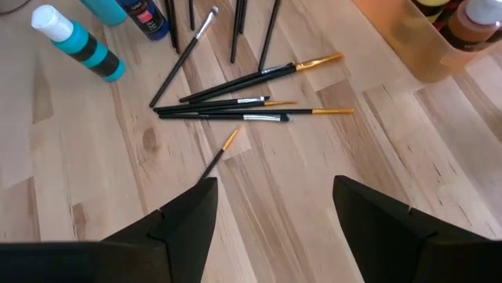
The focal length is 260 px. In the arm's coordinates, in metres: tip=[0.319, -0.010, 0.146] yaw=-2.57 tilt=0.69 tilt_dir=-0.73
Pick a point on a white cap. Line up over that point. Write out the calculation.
White cap: pixel (51, 23)
Where the gripper would land: (300, 205)
Error right in the picture ≈ -0.218 m
Error up in the picture ≈ 0.162 m
Picture right, in the arm's axes = (cos(yaw), sin(yaw)) = (cos(-2.57), sin(-2.57)) = (-0.841, -0.541)
Picture up, in the arm's axes = (-sin(yaw), cos(yaw)) = (0.541, -0.841)
Move = error right * picture right + error up * picture up = -0.218 * (-0.841, -0.541) + 0.162 * (0.541, -0.841) = (0.271, -0.018) m
Goal = tip + move = (0.319, -0.010) + (0.271, -0.018) = (0.590, -0.028) m
Distance to move = sqrt(0.271^2 + (-0.018)^2) = 0.272 m
Lined up before the move (within 0.02 m)? 0.272 >= 0.02, so no
